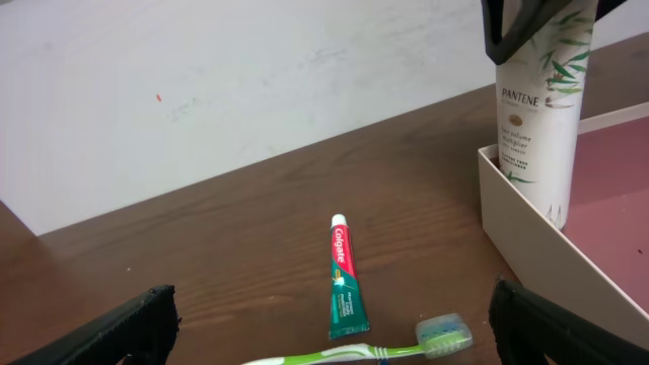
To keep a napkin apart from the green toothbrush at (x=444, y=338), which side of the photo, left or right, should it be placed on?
left
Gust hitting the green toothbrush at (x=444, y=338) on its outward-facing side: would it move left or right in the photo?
left
